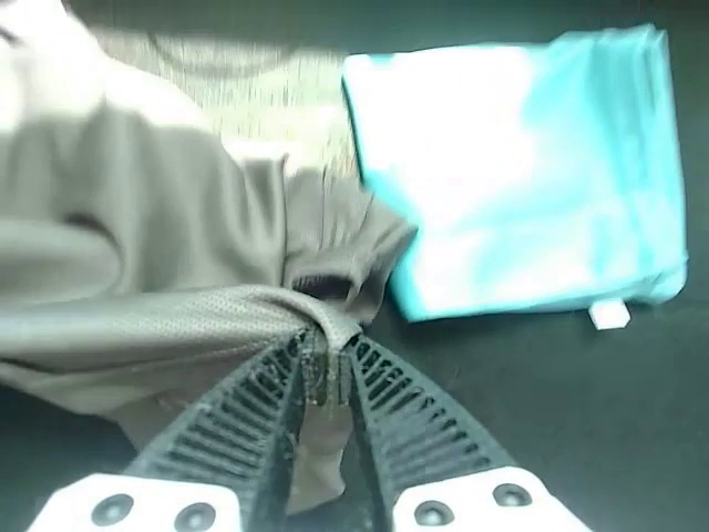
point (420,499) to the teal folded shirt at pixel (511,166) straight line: 22 cm
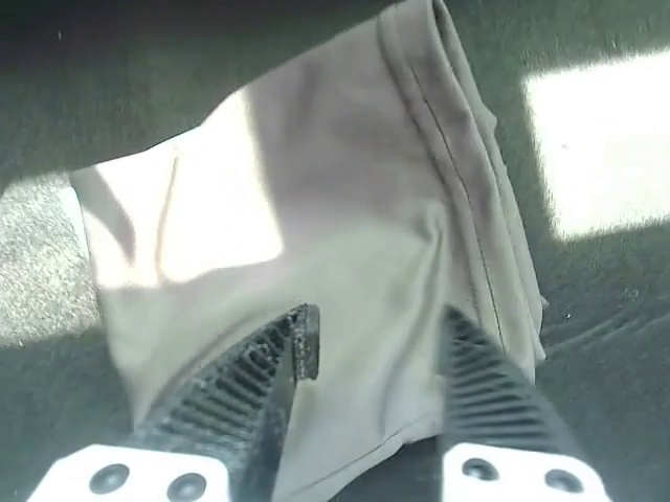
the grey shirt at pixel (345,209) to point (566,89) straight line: 14 cm
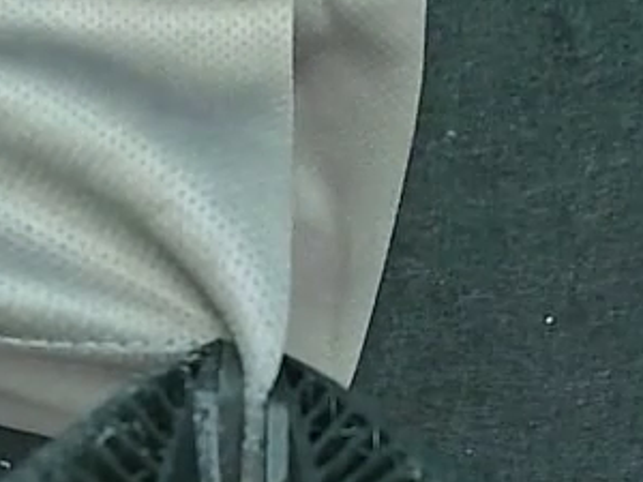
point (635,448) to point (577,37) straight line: 9 cm
